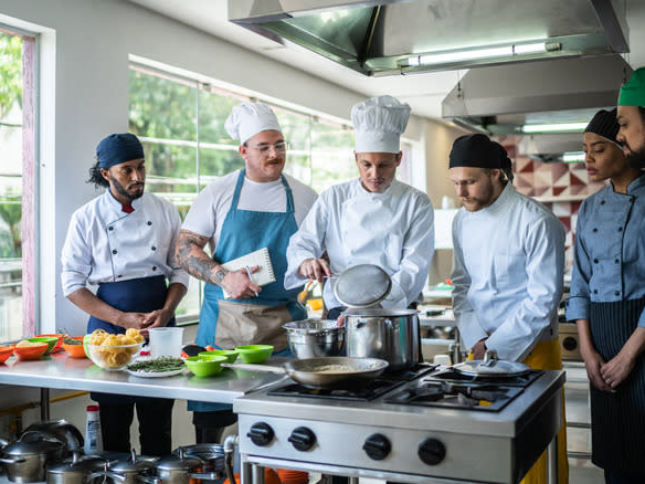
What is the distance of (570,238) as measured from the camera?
900 centimetres

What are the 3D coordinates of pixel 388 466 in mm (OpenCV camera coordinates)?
(147, 503, 1592)

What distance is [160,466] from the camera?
2.28m

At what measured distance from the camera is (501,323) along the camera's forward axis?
250cm

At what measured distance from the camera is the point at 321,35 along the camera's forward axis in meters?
2.31

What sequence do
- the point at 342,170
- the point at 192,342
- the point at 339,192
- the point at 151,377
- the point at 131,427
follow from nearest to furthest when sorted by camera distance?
the point at 151,377, the point at 339,192, the point at 131,427, the point at 192,342, the point at 342,170

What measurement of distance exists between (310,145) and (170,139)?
223cm

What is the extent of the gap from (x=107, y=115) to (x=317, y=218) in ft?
6.02

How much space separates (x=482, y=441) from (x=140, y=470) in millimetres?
1243

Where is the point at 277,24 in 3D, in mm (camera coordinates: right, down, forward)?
(-134, -654, 2154)

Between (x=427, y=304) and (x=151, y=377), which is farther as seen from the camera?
(x=427, y=304)

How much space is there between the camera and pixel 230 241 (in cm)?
294

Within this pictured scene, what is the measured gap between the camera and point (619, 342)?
230cm

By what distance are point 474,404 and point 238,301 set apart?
1397 mm

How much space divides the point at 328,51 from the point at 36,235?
6.77 ft

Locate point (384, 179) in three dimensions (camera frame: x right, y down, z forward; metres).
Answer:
(0.22, -0.22, 2.54)

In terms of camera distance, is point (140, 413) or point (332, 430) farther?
point (140, 413)

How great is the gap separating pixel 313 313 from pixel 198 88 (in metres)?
1.85

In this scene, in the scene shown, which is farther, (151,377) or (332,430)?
(151,377)

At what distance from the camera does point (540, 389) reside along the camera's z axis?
5.80 ft

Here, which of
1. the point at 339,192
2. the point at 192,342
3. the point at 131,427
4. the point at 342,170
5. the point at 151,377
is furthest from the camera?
the point at 342,170

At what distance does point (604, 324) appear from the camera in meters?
2.35

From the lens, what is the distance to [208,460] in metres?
2.35
